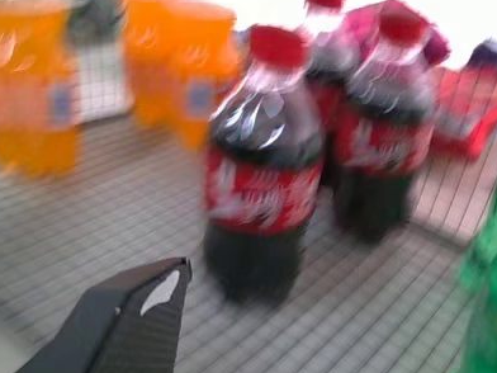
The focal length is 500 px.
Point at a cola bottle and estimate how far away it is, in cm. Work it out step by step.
Location: (384, 122)
Opposite edges: (359, 236), (411, 13)
Apparent size = √((411 - 359)² + (236 - 13)²) = 229 px
Actual size ≈ 15.3 cm
Distance from the camera = focal length × actual size / apparent size = 500 × 15.3 / 229 = 33.4 cm
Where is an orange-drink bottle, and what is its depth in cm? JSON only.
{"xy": [29, 71], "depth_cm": 33.7}
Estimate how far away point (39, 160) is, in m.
0.36
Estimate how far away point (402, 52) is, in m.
0.30
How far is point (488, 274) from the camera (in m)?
0.19
